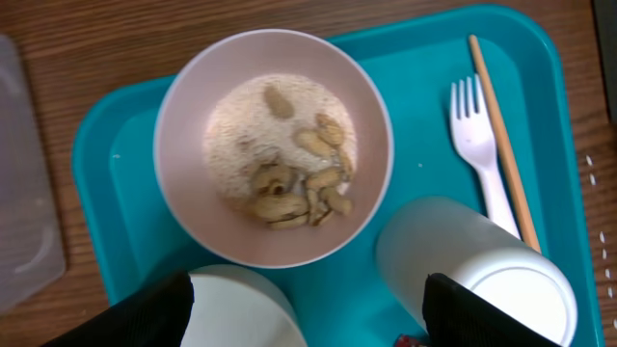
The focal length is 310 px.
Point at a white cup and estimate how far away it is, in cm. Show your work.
Position in the image: (442, 239)
Opposite edges: (377, 255), (566, 279)
Span in pixels = √((566 − 377)² + (279 − 255)²) = 191 px
Actual span ≈ 9.8 cm
Distance = focal length × actual span / span in pixels = 310 × 9.8 / 191 = 15.9 cm
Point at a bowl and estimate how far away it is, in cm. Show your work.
Position in the image: (255, 53)
Opposite edges: (154, 148), (392, 148)
Span in pixels = 392 − 154 = 238 px
Actual span ≈ 11.8 cm
Distance = focal length × actual span / span in pixels = 310 × 11.8 / 238 = 15.4 cm
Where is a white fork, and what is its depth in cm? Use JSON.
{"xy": [469, 121], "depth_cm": 19.6}
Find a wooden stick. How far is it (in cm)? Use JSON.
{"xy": [504, 147], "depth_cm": 19.6}
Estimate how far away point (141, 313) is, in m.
0.067
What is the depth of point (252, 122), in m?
0.188
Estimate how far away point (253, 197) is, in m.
0.189
